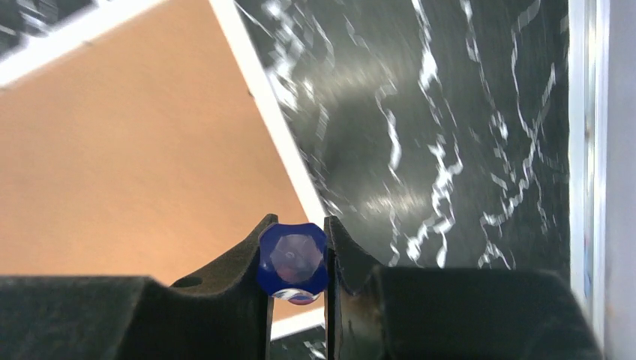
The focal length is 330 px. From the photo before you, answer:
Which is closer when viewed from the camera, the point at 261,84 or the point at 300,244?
the point at 300,244

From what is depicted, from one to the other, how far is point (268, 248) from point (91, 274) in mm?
326

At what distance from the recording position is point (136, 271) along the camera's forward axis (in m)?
0.33

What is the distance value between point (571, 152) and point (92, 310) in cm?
34.9

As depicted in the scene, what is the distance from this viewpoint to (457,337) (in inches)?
1.18

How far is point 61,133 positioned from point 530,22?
425 mm

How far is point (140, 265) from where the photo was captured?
1.076ft

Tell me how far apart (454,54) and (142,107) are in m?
0.28

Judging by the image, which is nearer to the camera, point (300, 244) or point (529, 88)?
point (300, 244)

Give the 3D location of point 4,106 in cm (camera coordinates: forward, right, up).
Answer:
(30.3, -29.5, 7.3)

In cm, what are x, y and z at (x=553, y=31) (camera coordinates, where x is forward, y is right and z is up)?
(26.0, 19.0, 12.3)

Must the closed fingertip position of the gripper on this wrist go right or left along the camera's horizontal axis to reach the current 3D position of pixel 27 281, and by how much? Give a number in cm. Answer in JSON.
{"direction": "left", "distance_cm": 2.2}

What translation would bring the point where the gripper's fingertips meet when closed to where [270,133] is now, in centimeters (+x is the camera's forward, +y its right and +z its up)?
(13.8, -3.5, 6.1)

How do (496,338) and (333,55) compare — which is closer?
(496,338)

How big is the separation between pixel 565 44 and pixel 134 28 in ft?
1.18

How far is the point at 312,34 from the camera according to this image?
27.4cm

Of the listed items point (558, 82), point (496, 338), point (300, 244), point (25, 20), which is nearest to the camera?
point (496, 338)

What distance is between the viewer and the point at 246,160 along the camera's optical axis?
0.967 feet

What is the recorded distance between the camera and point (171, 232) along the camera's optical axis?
31.7 cm

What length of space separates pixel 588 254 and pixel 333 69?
0.29m

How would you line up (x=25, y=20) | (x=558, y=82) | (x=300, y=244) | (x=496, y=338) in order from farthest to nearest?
(x=25, y=20)
(x=558, y=82)
(x=300, y=244)
(x=496, y=338)

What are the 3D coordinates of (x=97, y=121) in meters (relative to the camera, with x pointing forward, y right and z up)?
(0.298, -0.204, 0.057)

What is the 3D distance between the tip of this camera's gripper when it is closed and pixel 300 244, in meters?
0.04

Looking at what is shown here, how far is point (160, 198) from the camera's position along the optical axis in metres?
0.31

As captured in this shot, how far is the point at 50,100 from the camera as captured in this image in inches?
11.71

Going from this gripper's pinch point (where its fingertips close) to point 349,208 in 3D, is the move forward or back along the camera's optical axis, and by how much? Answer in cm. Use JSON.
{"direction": "forward", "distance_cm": 15.8}

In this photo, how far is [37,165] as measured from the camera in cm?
31.2
